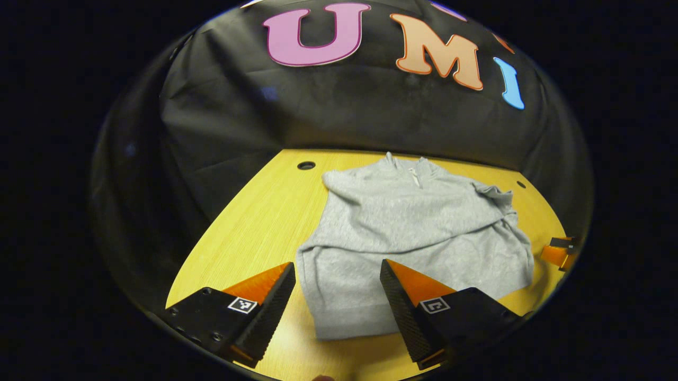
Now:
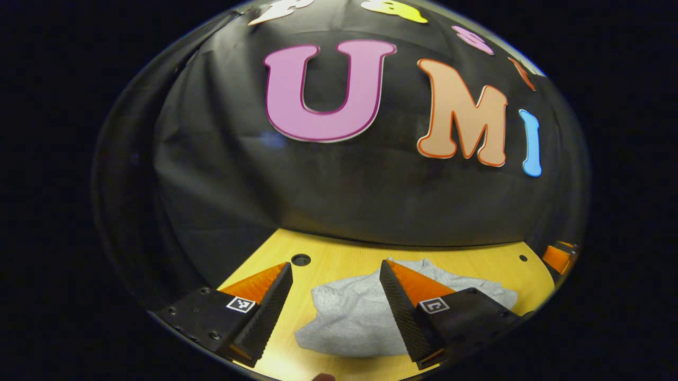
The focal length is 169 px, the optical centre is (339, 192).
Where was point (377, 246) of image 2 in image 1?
[377, 153]
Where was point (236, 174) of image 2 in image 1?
[244, 103]
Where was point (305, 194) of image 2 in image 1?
[307, 108]
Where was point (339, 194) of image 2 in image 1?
[336, 104]
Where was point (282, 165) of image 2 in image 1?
[286, 86]
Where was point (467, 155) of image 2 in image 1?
[443, 75]
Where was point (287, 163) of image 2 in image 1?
[290, 85]
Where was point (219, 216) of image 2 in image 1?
[228, 146]
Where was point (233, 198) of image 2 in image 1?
[242, 125]
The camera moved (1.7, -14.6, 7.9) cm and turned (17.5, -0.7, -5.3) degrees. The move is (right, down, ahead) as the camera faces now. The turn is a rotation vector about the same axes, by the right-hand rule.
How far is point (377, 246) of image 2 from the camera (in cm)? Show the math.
Same point in image 1: (377, 153)
Lens distortion: too large to triangulate
Estimated depth ≈ 47.5 cm
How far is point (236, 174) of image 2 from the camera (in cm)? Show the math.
Same point in image 1: (244, 103)
Lens distortion: too large to triangulate
Estimated depth ≈ 39.2 cm
